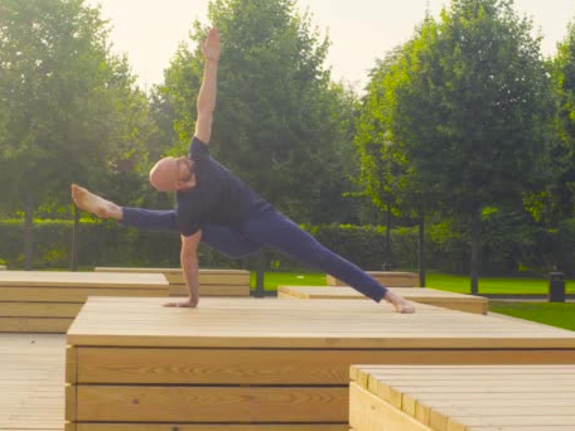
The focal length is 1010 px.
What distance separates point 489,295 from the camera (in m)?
26.7

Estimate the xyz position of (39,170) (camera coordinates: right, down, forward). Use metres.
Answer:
(-6.47, -1.17, 26.50)

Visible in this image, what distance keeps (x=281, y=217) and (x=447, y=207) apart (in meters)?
18.4

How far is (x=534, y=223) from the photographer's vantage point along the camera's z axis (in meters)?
41.6

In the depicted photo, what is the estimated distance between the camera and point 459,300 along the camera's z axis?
1251 centimetres

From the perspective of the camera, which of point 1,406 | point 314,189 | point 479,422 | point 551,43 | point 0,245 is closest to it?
point 479,422

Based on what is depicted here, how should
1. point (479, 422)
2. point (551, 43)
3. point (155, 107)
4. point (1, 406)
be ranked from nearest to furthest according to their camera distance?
point (479, 422)
point (1, 406)
point (551, 43)
point (155, 107)

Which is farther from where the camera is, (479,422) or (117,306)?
(117,306)

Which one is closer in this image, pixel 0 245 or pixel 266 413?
pixel 266 413

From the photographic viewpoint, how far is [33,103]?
26.9m

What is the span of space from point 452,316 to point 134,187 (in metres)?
28.6

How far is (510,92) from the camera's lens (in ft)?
78.5

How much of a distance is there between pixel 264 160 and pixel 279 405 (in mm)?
19380

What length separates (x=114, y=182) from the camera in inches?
1356

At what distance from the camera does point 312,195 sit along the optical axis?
1003 inches

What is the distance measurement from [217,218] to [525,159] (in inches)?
699

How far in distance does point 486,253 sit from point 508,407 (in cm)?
3807

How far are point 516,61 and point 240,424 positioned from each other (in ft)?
65.3

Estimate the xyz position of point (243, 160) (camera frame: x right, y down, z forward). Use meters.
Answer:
(-1.06, -1.34, 24.77)

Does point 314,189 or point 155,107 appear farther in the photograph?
point 155,107

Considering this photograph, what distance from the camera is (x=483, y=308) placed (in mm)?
12736

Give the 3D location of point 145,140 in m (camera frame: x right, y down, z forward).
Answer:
(-6.22, -3.29, 44.42)

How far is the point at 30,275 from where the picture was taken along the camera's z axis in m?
13.7
